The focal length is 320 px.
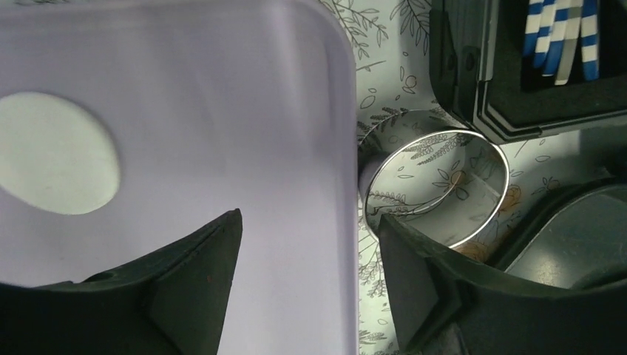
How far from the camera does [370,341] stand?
0.254 m

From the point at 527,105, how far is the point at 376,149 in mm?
71

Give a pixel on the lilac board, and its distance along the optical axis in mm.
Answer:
(222, 89), 149 mm

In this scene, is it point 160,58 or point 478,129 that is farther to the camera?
point 160,58

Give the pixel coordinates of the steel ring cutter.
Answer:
(437, 186)

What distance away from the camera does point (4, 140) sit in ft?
0.497

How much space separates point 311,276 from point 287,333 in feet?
0.198

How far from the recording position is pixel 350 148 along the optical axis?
171 millimetres

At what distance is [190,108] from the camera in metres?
0.152

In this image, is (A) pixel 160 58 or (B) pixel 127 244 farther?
(B) pixel 127 244

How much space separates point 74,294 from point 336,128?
134 mm

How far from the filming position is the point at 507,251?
0.652 feet

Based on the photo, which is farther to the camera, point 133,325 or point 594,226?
point 594,226

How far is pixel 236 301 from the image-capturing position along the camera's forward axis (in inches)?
8.53

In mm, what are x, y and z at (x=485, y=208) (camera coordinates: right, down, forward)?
(91, 15, 169)

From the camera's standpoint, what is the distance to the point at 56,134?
152 mm

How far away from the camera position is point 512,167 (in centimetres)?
18.8

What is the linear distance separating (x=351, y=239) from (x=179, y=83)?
13.1cm

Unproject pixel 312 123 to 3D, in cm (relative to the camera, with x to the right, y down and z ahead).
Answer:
(-0.1, -2.9, 16.1)
